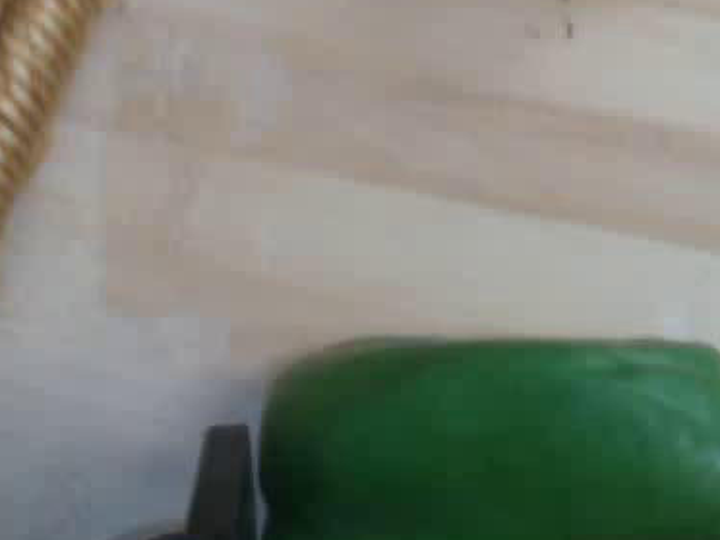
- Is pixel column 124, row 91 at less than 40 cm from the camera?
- yes
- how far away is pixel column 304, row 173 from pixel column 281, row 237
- 1.5 cm
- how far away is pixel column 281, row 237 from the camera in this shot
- 25.5 cm
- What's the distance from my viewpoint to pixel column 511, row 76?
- 25.3 cm
